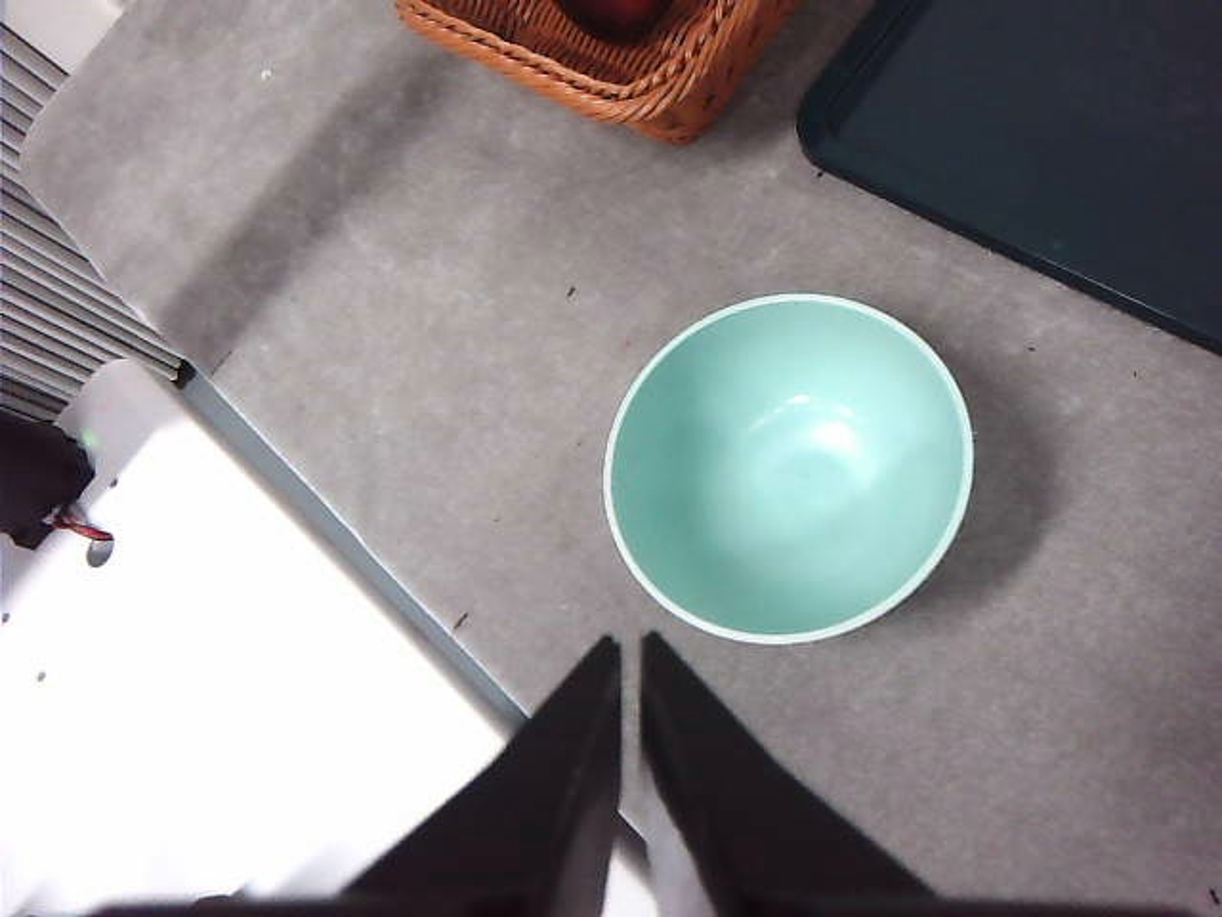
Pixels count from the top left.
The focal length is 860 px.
Q1. What's the teal bowl at 787,472's width? Give it in millimetres.
A1. 122mm

